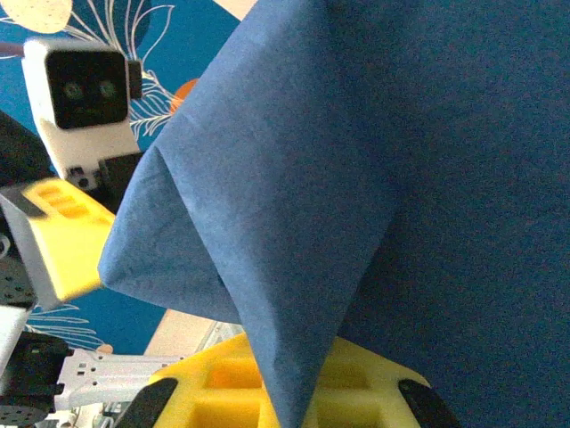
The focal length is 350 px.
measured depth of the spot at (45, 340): 45.4 centimetres
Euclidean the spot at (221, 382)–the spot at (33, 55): 18.6 centimetres
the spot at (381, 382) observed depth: 6.3 centimetres
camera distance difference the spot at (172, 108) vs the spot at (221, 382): 59.7 centimetres
